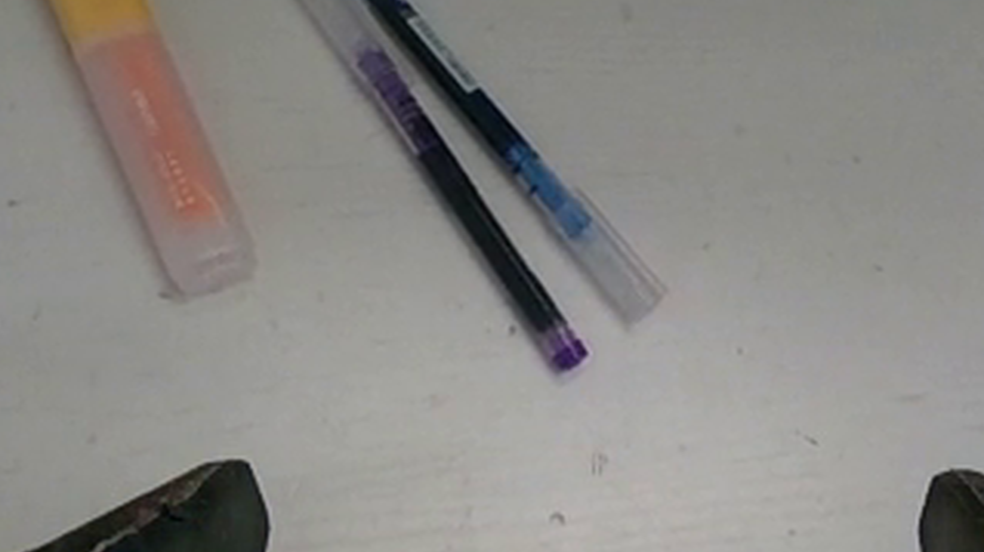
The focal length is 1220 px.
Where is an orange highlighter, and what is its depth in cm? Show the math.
Location: (140, 131)
Endpoints: (93, 115), (181, 78)
Span in pixels = sqrt((181 - 93)^2 + (115 - 78)^2) = 95 px
Real span ≈ 2.5 cm
Depth = focal length * real span / span in pixels = 1220 * 2.5 / 95 = 32.1 cm
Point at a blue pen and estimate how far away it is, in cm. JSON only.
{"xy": [479, 112], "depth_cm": 36.0}
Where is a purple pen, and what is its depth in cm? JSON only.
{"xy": [454, 208], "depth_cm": 35.2}
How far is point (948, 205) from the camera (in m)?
0.403
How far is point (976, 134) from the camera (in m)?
0.416
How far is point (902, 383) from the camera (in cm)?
37.7
